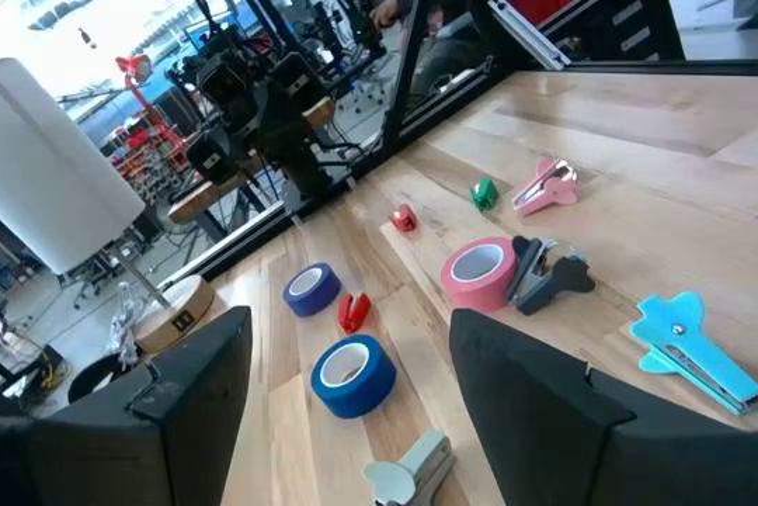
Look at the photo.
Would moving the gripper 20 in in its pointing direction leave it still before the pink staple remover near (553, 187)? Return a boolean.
false
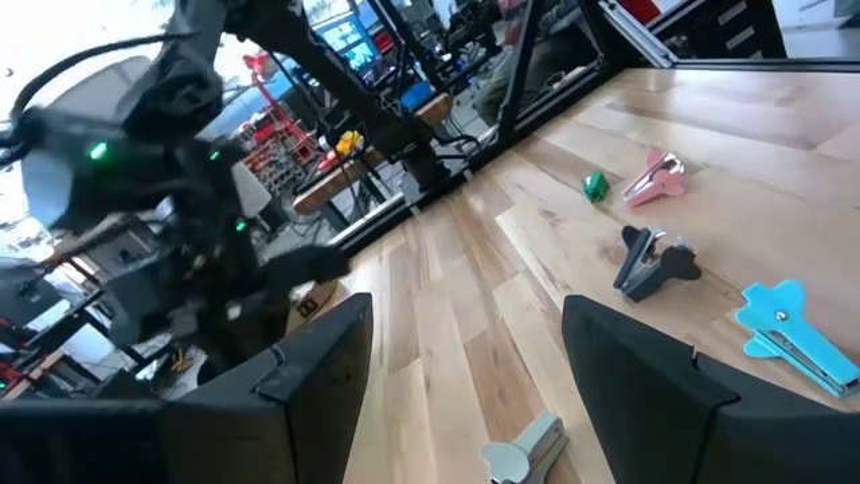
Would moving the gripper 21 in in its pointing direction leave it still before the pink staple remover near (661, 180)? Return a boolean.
false
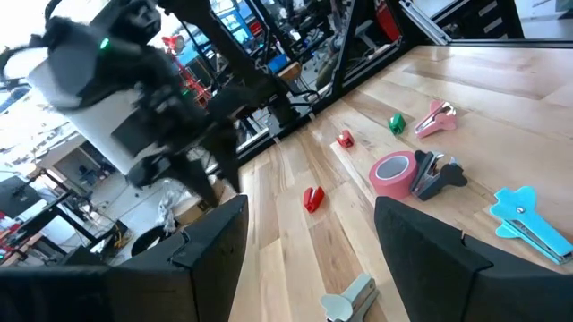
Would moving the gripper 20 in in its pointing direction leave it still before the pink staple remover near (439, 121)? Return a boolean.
false
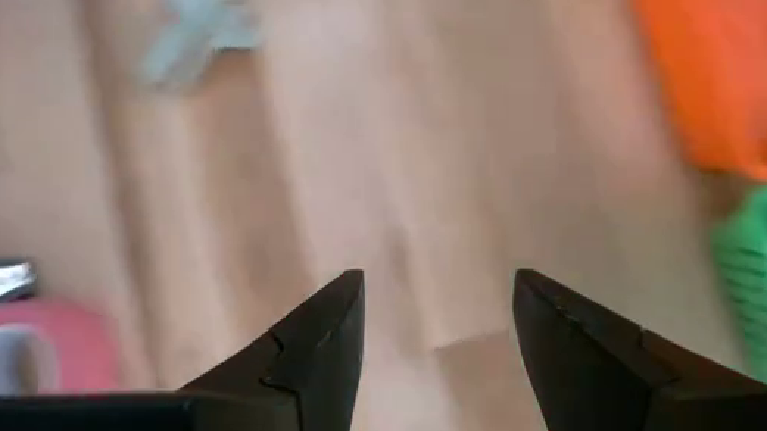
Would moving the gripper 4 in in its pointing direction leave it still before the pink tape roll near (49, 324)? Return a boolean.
false
